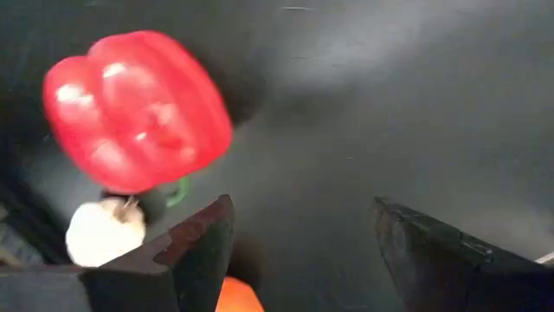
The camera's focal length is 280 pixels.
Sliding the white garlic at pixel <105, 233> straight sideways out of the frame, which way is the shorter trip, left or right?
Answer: left
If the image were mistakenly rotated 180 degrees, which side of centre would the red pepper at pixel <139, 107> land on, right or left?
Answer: right
